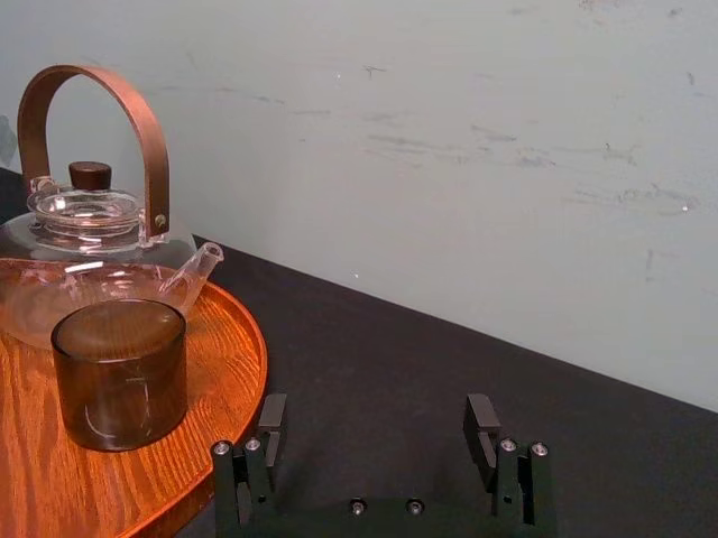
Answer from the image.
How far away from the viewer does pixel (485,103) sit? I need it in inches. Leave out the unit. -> 15
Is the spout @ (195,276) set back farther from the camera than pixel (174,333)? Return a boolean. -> True
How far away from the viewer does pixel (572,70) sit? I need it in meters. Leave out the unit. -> 0.35
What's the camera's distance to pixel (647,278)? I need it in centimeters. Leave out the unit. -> 37
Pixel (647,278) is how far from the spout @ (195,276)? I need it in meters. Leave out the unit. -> 0.36
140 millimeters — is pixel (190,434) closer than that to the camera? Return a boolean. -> False
